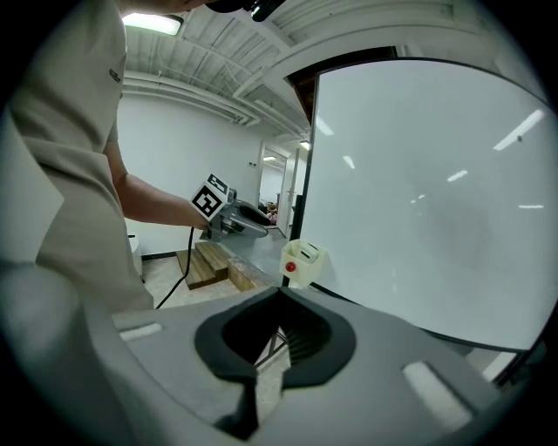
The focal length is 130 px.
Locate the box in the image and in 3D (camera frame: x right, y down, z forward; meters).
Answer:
(302, 260), at (0.070, 0.111, 0.370)

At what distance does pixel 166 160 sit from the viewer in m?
1.545

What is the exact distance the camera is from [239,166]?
249.1 centimetres

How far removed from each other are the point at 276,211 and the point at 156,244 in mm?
3351

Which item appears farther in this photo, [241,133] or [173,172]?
[241,133]

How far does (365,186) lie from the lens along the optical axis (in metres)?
0.338

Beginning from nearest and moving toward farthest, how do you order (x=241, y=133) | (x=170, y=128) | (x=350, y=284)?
(x=350, y=284) → (x=170, y=128) → (x=241, y=133)

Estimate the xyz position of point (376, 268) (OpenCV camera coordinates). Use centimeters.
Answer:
(28.5, 13.8, 32.3)

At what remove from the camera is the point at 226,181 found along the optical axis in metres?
2.358

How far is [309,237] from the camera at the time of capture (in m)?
0.472

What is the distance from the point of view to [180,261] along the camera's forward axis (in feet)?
5.344

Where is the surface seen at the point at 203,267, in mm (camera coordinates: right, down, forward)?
(-1038, 641, 1629)

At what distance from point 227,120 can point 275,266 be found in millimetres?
2695

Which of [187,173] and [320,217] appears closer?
[320,217]

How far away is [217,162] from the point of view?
2151mm

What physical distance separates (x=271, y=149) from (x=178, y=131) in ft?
6.703

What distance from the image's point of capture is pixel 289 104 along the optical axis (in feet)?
5.553

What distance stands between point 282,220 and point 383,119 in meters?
2.995
